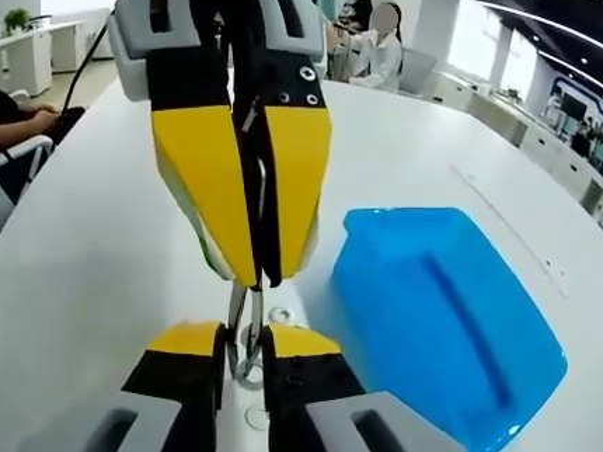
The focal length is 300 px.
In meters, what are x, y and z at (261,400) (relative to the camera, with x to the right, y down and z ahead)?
(-0.016, 0.091, 0.134)

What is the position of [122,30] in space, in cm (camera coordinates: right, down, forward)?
(-5.1, -5.8, 6.2)

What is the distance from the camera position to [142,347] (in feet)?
0.44

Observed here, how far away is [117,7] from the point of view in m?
0.06

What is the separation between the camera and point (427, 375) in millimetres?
115

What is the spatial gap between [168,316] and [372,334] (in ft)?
0.39

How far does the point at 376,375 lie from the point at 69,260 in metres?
0.21

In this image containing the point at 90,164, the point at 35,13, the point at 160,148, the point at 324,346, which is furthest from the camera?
the point at 35,13

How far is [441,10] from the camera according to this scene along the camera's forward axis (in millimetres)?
3043

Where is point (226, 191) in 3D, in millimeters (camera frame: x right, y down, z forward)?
(-18, -8, 68)

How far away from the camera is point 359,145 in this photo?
16.46 inches

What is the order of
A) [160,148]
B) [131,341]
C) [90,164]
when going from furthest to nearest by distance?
[90,164] > [131,341] > [160,148]

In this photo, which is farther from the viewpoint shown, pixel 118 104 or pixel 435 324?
pixel 118 104

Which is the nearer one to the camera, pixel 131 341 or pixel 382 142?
pixel 131 341

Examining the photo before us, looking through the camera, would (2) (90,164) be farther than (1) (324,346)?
Yes

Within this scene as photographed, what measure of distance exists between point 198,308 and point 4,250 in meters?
0.16

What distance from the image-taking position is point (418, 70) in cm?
194.8

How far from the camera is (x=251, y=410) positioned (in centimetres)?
12.9

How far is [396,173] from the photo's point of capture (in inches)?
14.72

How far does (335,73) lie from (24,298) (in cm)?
241.9

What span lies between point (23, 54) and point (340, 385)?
3584 mm

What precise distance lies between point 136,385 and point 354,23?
2495mm

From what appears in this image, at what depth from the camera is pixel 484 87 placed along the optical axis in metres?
2.48
